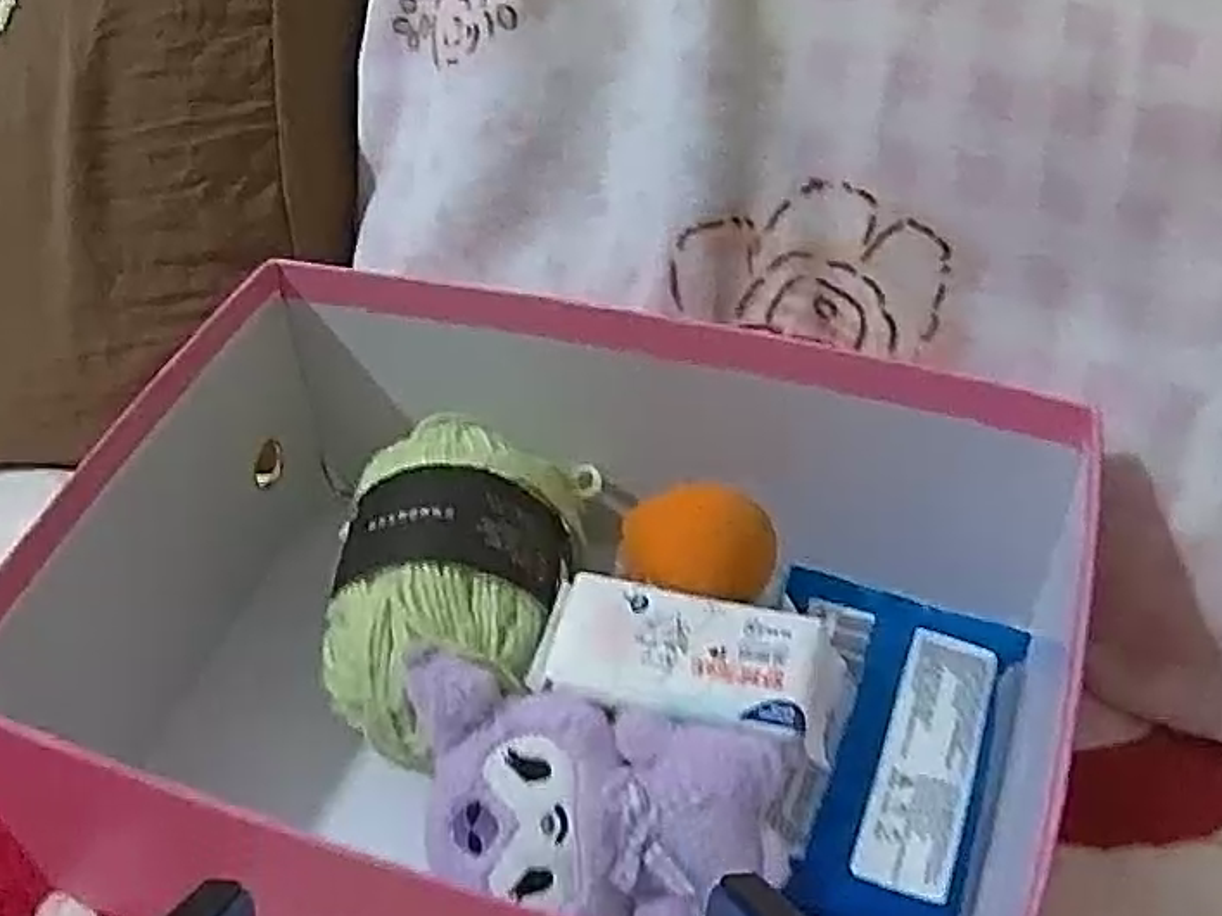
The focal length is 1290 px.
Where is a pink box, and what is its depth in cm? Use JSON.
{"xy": [127, 690], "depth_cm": 42.3}
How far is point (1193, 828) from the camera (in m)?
0.366
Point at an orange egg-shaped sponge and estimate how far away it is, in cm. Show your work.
Location: (693, 534)
Edge pixels: (622, 522), (776, 553)
Apparent span = √((776 - 622)² + (553 - 522)²) = 157 px
Physical span ≈ 5.1 cm
Distance = focal length · physical span / apparent span = 1290 · 5.1 / 157 = 41.9 cm
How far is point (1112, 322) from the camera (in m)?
0.362
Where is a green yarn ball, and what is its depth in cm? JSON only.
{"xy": [424, 604], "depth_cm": 37.9}
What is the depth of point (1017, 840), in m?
0.303
